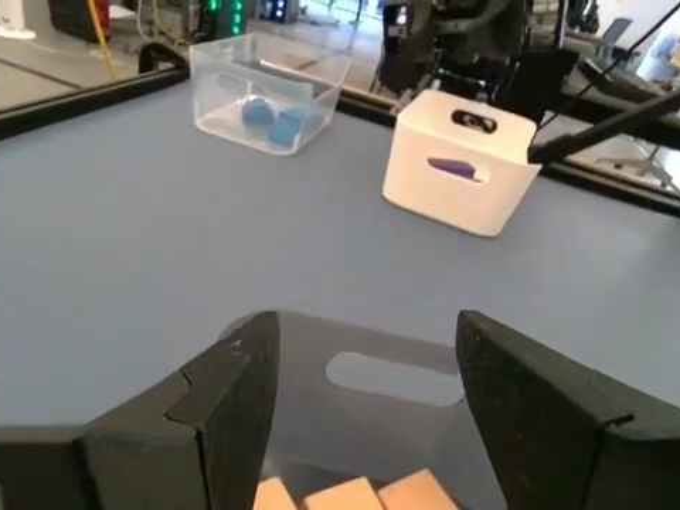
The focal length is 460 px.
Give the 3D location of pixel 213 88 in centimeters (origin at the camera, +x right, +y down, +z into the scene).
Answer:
(-13.2, -17.2, 47.2)

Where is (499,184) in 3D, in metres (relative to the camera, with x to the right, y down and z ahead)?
(0.144, -0.063, 0.420)

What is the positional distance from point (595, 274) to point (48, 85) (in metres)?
3.028

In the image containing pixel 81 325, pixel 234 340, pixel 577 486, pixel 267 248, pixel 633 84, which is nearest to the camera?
pixel 577 486

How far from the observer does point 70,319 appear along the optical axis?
0.245 metres

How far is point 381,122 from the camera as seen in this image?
673 millimetres

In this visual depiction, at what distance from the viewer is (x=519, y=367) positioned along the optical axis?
3.08 inches

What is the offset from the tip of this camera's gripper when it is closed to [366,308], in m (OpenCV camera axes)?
(0.011, 0.016, 0.207)

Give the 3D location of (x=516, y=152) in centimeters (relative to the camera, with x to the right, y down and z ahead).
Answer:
(19.4, -11.3, 51.3)

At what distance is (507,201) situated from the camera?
1.410 ft

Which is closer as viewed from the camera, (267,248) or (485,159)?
(267,248)

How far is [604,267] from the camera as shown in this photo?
1.498ft

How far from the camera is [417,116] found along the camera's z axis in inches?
17.52

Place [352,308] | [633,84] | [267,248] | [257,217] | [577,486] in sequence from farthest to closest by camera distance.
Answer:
[633,84], [257,217], [267,248], [352,308], [577,486]

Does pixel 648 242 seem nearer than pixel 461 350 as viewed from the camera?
No

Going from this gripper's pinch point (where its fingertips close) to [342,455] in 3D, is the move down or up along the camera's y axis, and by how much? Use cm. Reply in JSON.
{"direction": "down", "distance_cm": 7.5}

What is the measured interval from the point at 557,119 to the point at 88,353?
1.082 m

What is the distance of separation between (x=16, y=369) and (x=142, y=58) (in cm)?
55.8

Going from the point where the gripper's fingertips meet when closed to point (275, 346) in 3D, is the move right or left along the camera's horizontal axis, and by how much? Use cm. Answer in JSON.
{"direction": "left", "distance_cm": 2.0}

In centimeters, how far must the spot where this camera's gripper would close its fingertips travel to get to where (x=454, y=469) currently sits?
14.9

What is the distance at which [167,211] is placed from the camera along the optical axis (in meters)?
0.358

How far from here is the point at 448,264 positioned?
1.291 ft

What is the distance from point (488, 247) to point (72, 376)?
13.88 inches

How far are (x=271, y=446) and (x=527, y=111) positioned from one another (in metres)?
1.020

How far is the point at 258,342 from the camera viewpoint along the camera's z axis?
0.087m

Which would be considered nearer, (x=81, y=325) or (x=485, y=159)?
(x=81, y=325)

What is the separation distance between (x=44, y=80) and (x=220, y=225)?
2.976 metres
